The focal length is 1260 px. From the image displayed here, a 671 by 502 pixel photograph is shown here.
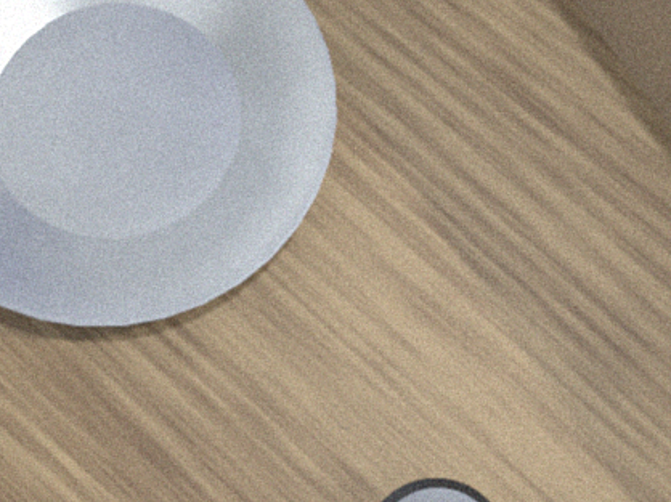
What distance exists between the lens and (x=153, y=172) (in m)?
0.609

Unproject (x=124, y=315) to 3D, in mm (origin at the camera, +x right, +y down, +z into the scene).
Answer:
(-96, 29, 573)

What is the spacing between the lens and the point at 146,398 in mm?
584

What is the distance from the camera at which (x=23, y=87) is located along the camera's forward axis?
618mm

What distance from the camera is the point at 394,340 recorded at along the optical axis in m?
0.596

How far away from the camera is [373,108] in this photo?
0.627 m

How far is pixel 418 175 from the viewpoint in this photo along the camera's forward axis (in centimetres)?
61.8

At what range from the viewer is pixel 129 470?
0.575m

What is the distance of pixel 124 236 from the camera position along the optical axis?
600 mm

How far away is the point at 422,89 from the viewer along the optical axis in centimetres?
63.1
